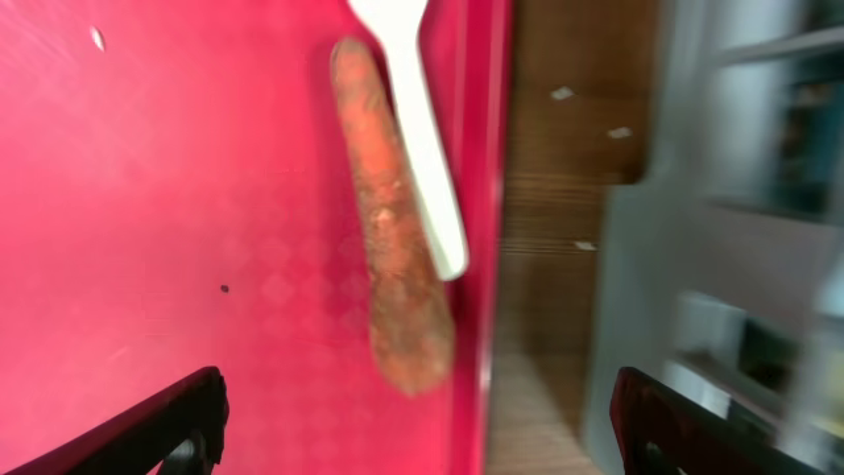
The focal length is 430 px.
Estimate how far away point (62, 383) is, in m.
0.188
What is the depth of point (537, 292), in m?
0.213
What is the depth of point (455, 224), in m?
0.187
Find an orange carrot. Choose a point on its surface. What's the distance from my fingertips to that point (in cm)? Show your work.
Where the fingertips would meet: pixel (419, 390), depth: about 9.5 cm
Orange carrot: pixel (412, 325), depth: about 16.6 cm
Ahead = object depth - fingertip depth = 16.6 - 9.5 = 7.1 cm
Right of the fingertips: about -0.3 cm
Down from the fingertips: about 0.0 cm
Distance = sqrt(ahead^2 + right^2 + down^2) = sqrt(7.1^2 + (-0.3)^2 + 0.0^2) = 7.1 cm
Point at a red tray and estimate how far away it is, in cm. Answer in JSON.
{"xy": [177, 197], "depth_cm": 17.5}
